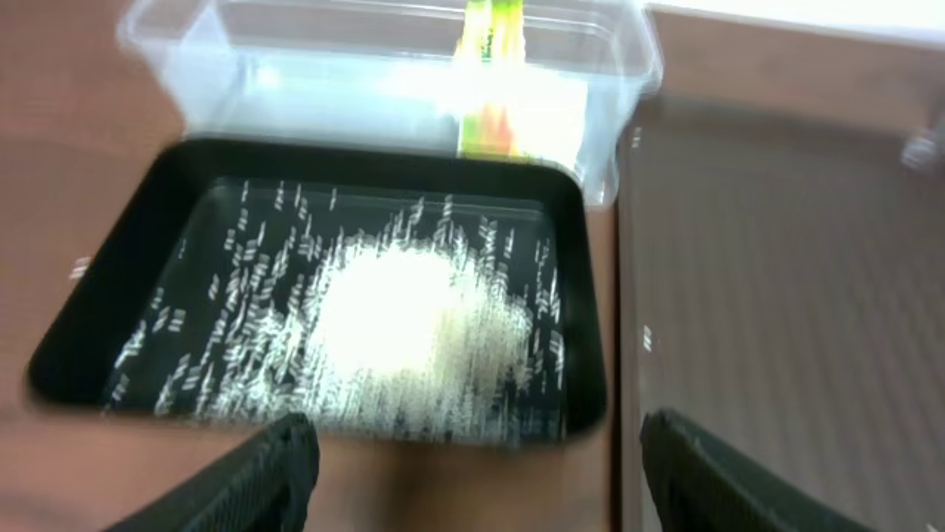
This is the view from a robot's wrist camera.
Does reaching the brown tray near column 783, row 223 mean moving the hand left or right?
[A] right [B] left
A

Determine whether the black tray near column 225, row 185 is within 200 millimetres of the end-effector fingertips.
[A] Yes [B] No
B

How far is the brown tray near column 783, row 223 from where the picture was taken?
[A] 355 millimetres [B] 207 millimetres [C] 606 millimetres [D] 121 millimetres
A

